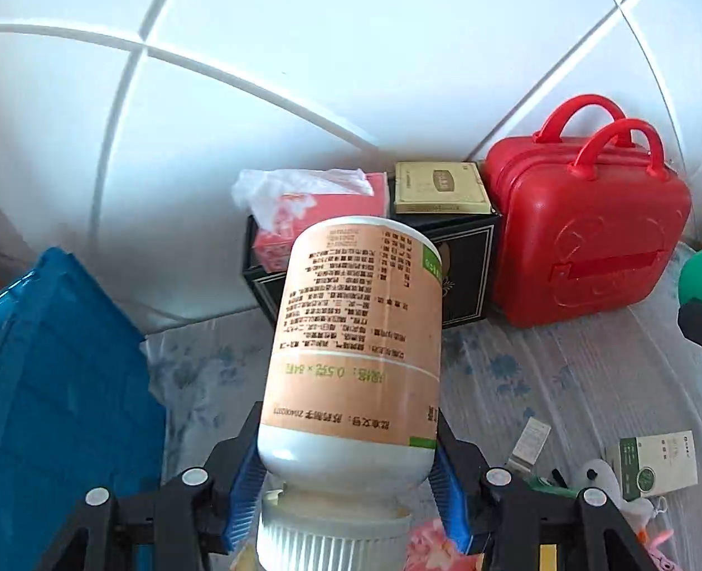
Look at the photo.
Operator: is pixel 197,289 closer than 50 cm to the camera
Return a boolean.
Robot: true
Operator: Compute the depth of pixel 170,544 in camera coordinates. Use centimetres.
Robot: 4.6
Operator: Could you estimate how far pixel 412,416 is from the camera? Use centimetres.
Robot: 8.5
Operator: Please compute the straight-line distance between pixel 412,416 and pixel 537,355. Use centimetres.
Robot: 16.8
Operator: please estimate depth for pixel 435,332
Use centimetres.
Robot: 10.3
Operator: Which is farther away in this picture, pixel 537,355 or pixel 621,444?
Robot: pixel 537,355
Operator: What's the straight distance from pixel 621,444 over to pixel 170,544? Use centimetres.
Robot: 24.0
